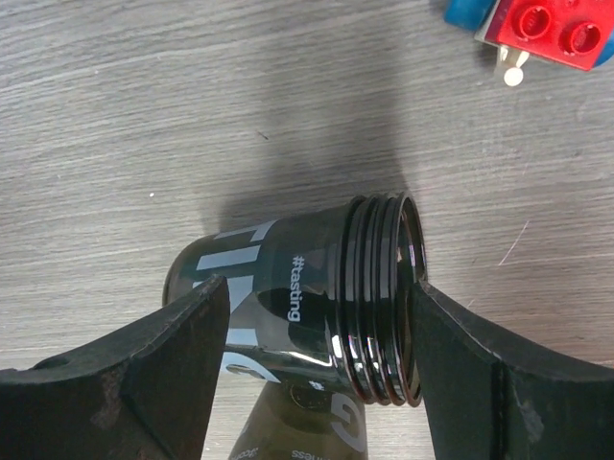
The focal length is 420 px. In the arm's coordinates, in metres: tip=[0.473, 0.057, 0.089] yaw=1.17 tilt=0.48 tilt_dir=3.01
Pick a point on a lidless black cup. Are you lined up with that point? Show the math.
Lidless black cup: pixel (320, 268)
Spot straight below the gripper: (317, 285)
Error right in the picture: about 0.001 m
Error up in the picture: about 0.007 m
Picture right, in the arm's axes = (cos(yaw), sin(yaw)) = (cos(1.17), sin(1.17)) = (0.390, 0.921)
Picture up, in the arm's axes = (-sin(yaw), cos(yaw)) = (-0.921, 0.390)
Move = error right * picture right + error up * picture up = 0.001 * (0.390, 0.921) + 0.007 * (-0.921, 0.390) = (-0.006, 0.004) m
Goal = tip + move = (0.473, 0.057) + (-0.006, 0.004) = (0.467, 0.061) m
Distance to move = sqrt((-0.006)^2 + 0.004^2) = 0.007 m
Lined up (within 0.02 m)? 0.007 < 0.02, so yes
